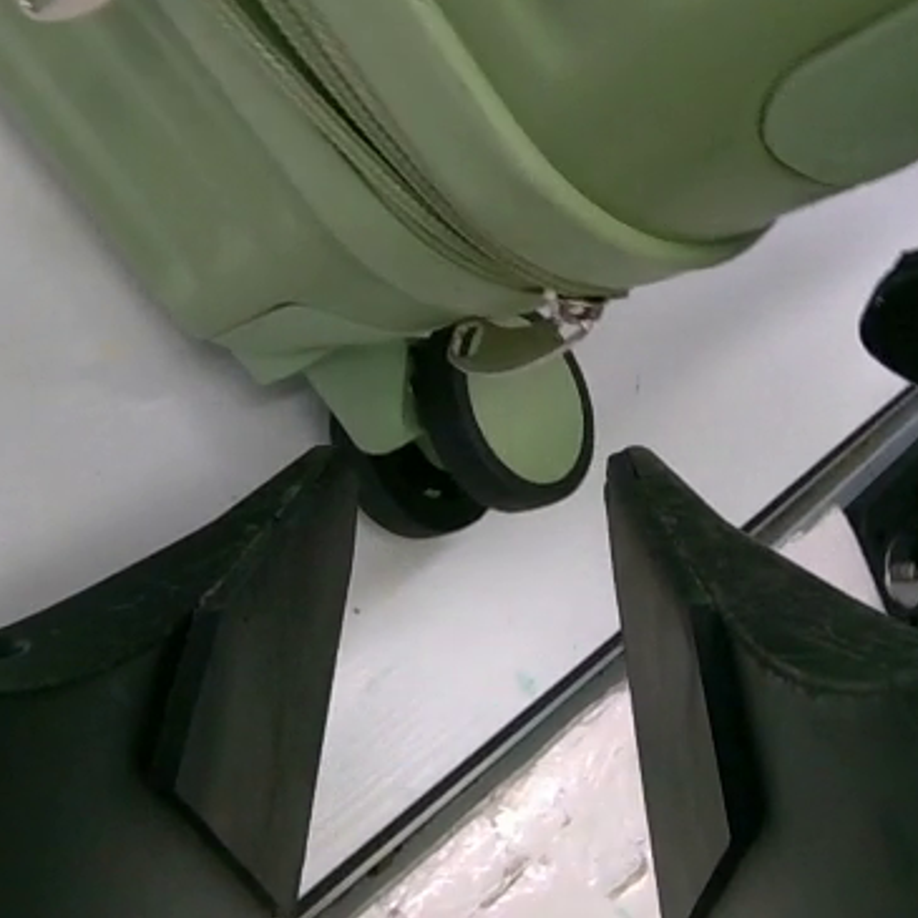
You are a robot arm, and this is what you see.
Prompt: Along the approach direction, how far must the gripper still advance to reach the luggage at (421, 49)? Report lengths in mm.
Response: 21 mm

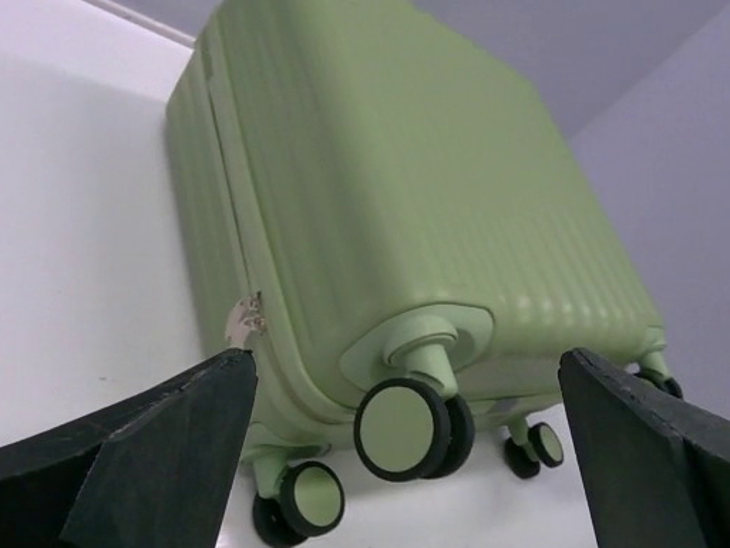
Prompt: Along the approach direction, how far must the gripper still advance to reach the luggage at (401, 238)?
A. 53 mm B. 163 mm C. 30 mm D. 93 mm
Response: B

